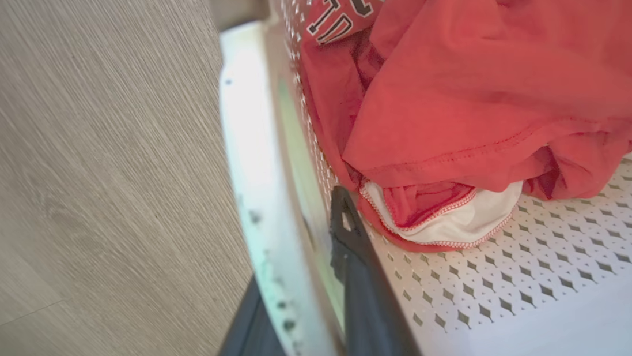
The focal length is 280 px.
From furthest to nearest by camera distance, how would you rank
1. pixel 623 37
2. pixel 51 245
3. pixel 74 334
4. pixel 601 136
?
pixel 74 334, pixel 51 245, pixel 601 136, pixel 623 37

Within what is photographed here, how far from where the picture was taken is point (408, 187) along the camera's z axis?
0.528 feet

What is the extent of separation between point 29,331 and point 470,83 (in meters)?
0.49

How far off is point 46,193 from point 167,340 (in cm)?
20.2

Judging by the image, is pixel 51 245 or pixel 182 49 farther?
pixel 51 245

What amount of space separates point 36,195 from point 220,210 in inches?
6.48

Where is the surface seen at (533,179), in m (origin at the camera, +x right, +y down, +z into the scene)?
(0.151, 0.001, 0.186)

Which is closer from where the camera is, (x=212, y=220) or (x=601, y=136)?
(x=601, y=136)

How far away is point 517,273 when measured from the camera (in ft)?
0.53

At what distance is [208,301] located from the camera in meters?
0.31

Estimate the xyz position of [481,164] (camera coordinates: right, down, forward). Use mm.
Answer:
(86, -7, 141)

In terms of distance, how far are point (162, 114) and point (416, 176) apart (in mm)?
205

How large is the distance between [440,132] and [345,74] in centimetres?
5.8

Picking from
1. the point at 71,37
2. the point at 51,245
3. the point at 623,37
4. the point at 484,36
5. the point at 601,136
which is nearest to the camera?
the point at 484,36

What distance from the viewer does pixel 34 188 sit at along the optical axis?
25.2cm

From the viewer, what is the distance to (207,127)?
239 millimetres

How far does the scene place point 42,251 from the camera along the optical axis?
278 mm

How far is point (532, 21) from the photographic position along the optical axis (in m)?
0.12

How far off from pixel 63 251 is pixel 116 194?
9.0cm

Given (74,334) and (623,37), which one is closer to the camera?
(623,37)

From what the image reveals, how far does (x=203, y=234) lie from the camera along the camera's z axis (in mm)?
278

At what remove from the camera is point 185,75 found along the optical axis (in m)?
0.22

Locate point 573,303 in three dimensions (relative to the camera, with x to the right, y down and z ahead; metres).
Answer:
(0.133, 0.065, 0.139)
